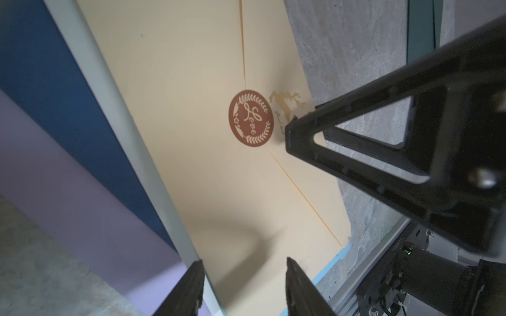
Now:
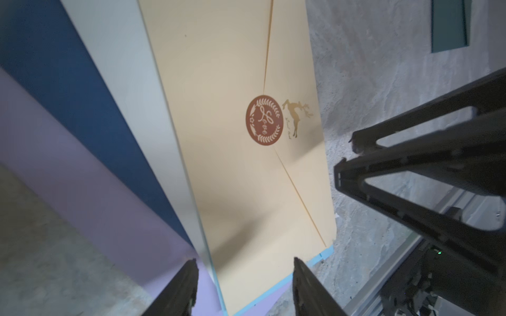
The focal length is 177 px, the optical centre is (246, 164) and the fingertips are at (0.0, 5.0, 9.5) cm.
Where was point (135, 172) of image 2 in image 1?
[115, 174]
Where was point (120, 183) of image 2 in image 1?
[98, 185]
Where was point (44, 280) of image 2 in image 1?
[9, 289]
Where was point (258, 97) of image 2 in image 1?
[240, 93]
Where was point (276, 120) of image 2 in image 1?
[265, 115]
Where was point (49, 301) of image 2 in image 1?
[13, 311]
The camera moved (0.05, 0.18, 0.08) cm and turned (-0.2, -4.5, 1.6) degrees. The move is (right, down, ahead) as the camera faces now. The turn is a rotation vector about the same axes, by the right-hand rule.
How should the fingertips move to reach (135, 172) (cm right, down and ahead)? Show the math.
In image 1: (115, 174)
Lens distortion: small
Corrected for the turn = (115, 174) rotated by (0.2, 4.5, -1.6) degrees = (136, 176)
Disparity in y = 176 - 172 = 4 px, too small to triangulate
Depth by eye ≈ 9.5 cm
Right of the camera = (x - centre x) · depth / focal length = (135 - 246) · 9.5 / 177 = -6.0 cm
Down from the camera = (y - centre y) · depth / focal length = (172 - 164) · 9.5 / 177 = 0.4 cm
Offset = (right, down, depth) - fingertips = (-6.0, 0.4, 9.5) - (0.0, 5.0, 9.5) = (-6.0, -4.6, 0.0) cm
Would the fingertips close on that exact spot? no
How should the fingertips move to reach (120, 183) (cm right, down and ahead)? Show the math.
In image 1: (98, 185)
Lens distortion: small
Corrected for the turn = (98, 185) rotated by (0.2, 4.5, -1.6) degrees = (121, 187)
Disparity in y = 187 - 183 = 4 px, too small to triangulate
Depth by eye ≈ 9.3 cm
Right of the camera = (x - centre x) · depth / focal length = (120 - 246) · 9.3 / 177 = -6.6 cm
Down from the camera = (y - centre y) · depth / focal length = (183 - 164) · 9.3 / 177 = 1.0 cm
Offset = (right, down, depth) - fingertips = (-6.6, 1.0, 9.3) - (0.0, 5.0, 9.5) = (-6.6, -4.0, -0.2) cm
Would the fingertips close on that exact spot? no
